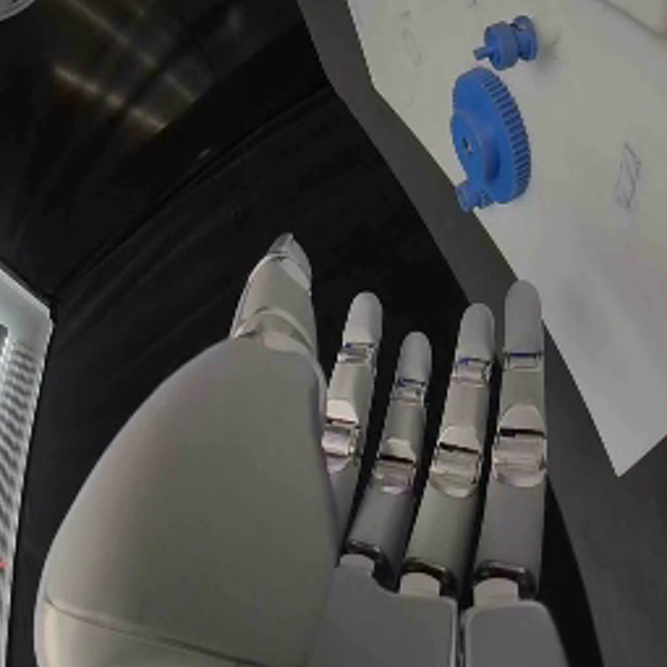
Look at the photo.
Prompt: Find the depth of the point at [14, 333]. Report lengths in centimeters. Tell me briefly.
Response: 105.0 cm from the camera.

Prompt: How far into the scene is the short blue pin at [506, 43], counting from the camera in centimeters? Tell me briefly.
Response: About 10.1 cm from the camera.

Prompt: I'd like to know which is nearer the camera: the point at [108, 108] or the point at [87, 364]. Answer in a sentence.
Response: The point at [108, 108] is in front.

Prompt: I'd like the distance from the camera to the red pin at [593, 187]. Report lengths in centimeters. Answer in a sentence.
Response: This photo doesn't show any red pin.

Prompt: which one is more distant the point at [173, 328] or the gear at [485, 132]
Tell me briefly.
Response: Farther: the point at [173, 328]

